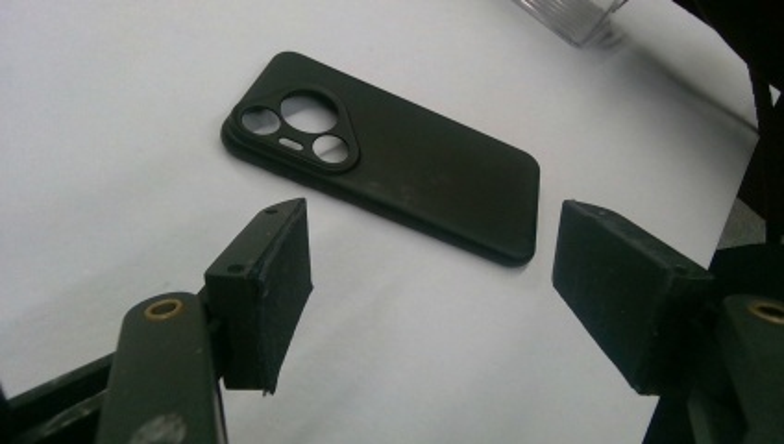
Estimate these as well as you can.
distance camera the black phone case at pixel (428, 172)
208 mm

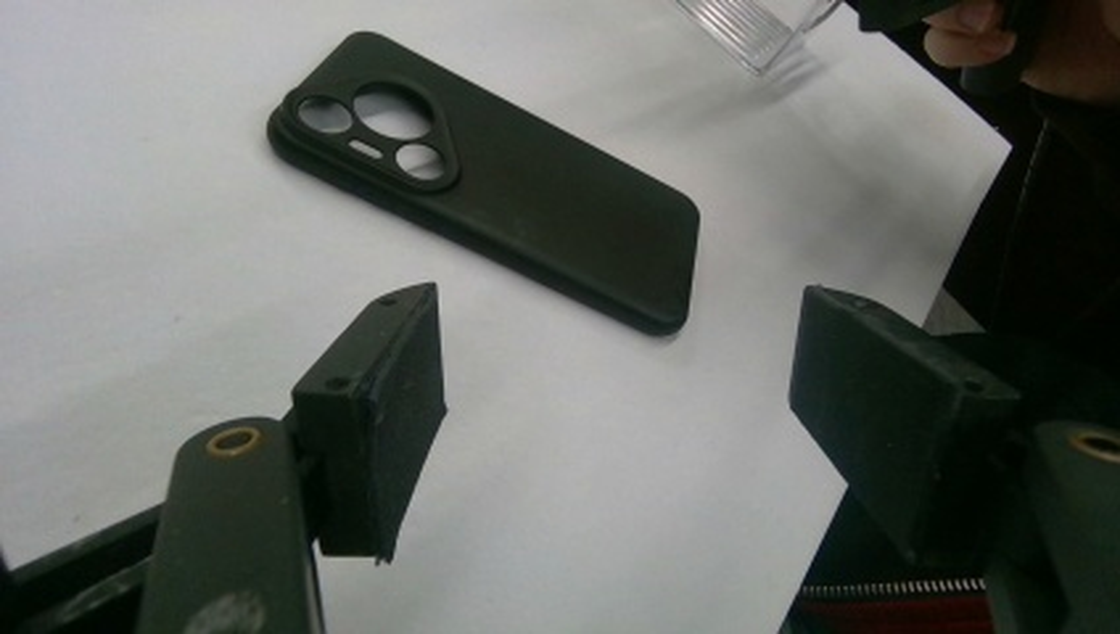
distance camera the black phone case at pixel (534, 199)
219 mm

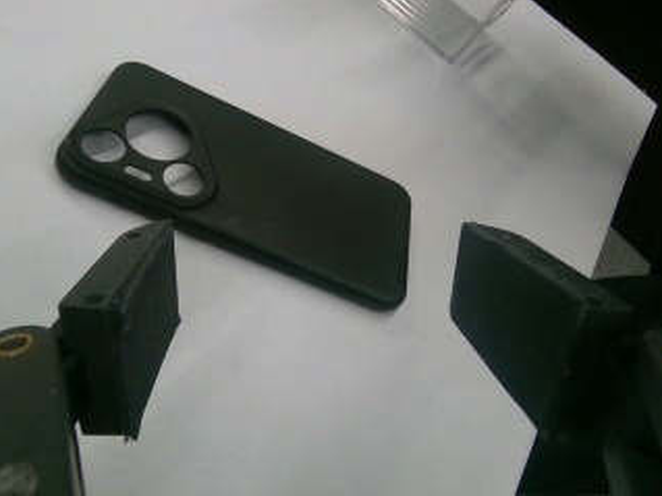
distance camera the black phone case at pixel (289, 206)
209 mm

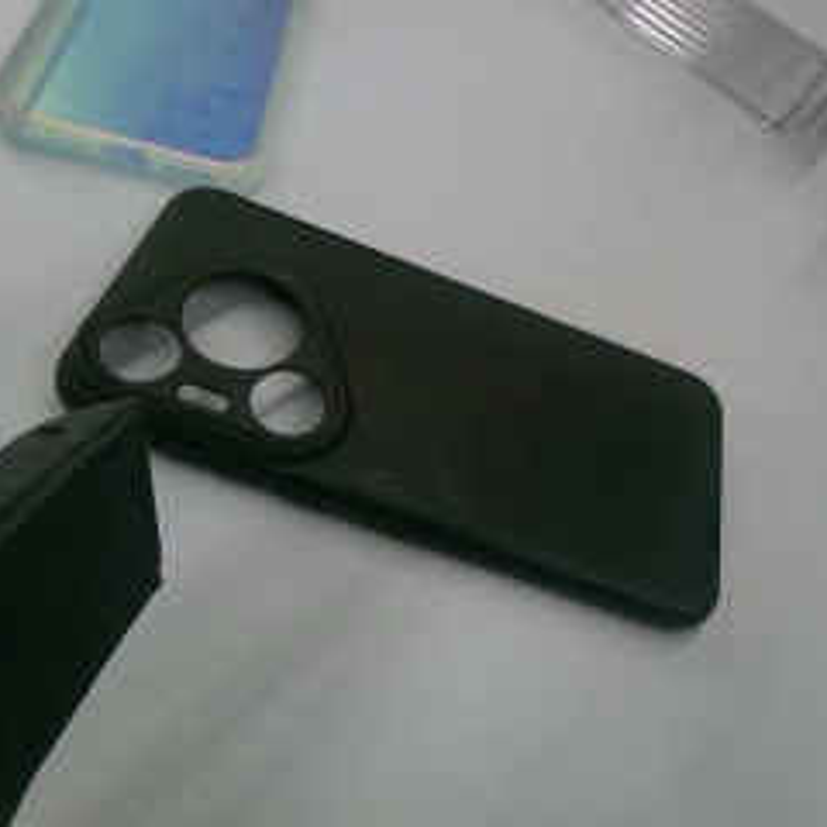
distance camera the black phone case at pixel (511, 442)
188 mm

